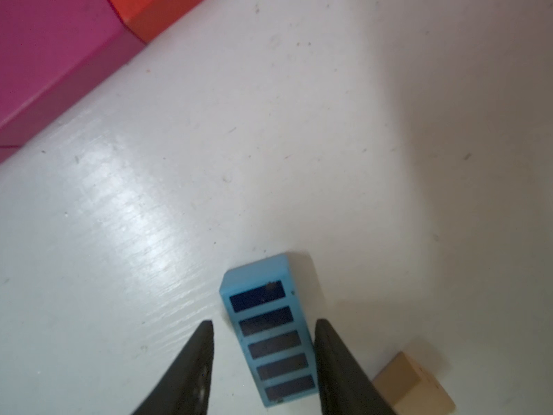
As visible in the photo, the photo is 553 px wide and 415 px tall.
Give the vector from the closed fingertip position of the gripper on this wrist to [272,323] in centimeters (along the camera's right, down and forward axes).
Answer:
(0.5, -0.6, -0.1)

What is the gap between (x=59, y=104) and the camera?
78 mm

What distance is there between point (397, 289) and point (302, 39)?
0.113m

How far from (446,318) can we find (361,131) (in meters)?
0.103

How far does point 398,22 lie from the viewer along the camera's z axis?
91 millimetres

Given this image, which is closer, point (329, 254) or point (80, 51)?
point (80, 51)

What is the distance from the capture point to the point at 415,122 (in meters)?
0.100

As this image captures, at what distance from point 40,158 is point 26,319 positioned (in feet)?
0.232

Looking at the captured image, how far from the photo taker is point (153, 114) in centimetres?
8.6

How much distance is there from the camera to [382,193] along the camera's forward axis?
106mm

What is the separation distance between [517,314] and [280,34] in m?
0.175

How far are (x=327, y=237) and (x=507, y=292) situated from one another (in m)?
0.101

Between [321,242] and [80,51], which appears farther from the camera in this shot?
[321,242]

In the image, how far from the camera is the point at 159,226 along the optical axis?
0.319 feet

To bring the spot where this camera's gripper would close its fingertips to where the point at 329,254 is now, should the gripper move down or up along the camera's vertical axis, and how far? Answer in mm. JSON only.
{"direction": "up", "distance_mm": 29}

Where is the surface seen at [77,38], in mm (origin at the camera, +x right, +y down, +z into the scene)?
(-63, -50, 68)

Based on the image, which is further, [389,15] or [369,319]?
[369,319]

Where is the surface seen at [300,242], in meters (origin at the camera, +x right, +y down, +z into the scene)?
(0.011, 0.015, 0.107)

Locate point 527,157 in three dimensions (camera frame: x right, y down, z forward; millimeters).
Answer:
(110, -21, 110)

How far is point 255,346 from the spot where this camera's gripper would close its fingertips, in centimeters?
0.5

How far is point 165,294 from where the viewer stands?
0.106 metres

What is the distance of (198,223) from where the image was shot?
0.325 ft

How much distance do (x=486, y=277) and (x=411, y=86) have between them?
9.7 cm

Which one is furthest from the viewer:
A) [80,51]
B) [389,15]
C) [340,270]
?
[340,270]

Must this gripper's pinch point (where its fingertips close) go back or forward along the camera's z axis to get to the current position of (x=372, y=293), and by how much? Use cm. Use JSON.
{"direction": "forward", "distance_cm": 2.3}

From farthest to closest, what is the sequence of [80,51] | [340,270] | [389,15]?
[340,270] → [389,15] → [80,51]

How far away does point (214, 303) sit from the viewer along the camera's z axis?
0.110 m
